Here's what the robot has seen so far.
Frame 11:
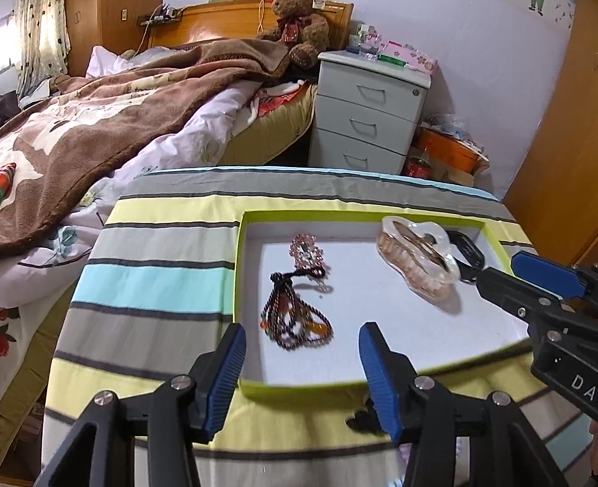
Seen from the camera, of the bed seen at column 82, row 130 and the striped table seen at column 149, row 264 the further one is the bed.
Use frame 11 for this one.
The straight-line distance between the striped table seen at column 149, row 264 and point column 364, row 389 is 21.1 centimetres.
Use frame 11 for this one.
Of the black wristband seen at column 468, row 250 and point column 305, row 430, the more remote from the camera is the black wristband seen at column 468, row 250.
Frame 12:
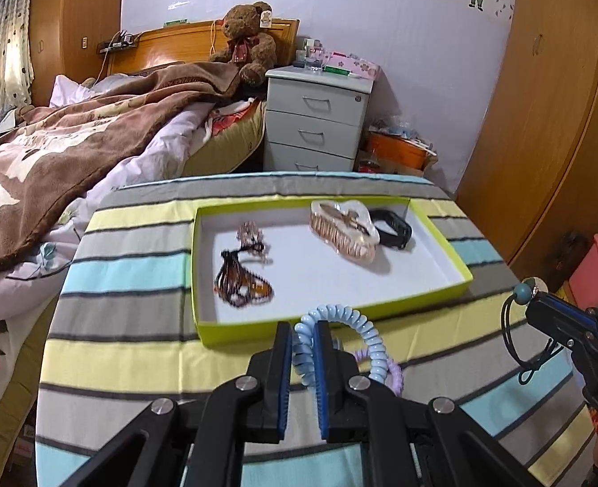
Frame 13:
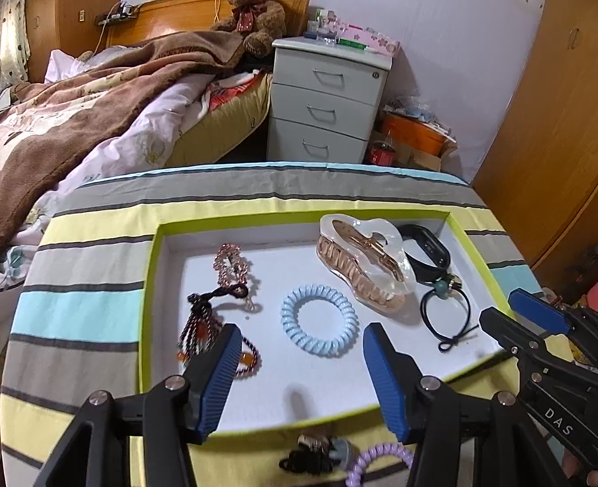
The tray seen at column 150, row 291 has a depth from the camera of 16.0 centimetres.
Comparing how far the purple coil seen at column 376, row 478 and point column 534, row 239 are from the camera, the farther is point column 534, row 239.
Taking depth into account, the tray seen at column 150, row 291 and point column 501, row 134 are 146.1 centimetres apart.
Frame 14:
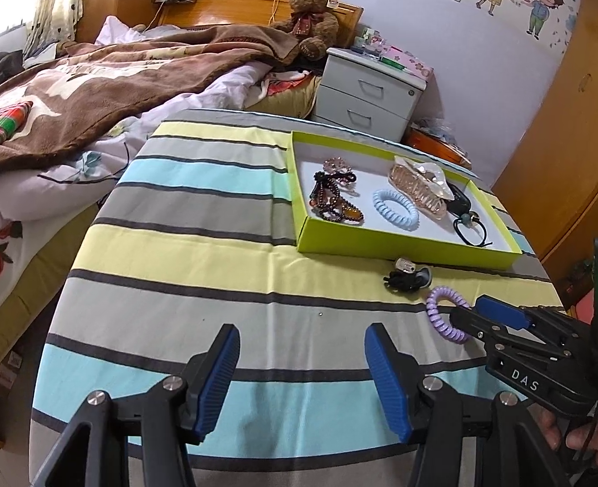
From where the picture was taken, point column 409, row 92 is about 86.1 centimetres away.
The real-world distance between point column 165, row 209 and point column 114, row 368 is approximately 13.4 centimetres.
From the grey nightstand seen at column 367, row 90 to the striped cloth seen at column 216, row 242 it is 99.4 centimetres.
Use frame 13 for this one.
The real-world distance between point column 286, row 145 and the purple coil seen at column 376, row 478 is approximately 106.3 centimetres.
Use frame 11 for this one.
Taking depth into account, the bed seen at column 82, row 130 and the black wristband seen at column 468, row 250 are 82.4 centimetres apart.
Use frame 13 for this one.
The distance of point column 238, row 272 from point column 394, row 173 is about 25.2 centimetres.
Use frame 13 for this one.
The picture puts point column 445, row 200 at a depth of 33.0 centimetres.
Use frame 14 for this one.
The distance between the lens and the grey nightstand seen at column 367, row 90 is 92.3 centimetres.
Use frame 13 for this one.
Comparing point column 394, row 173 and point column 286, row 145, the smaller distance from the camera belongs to point column 394, row 173.
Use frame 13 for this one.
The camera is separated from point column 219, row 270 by 20.6 centimetres.
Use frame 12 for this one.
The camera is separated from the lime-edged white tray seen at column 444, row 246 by 29.6 centimetres.
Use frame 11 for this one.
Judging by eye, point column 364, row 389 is 17.1 centimetres from the camera.
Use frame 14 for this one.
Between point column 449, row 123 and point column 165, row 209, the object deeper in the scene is point column 449, row 123.
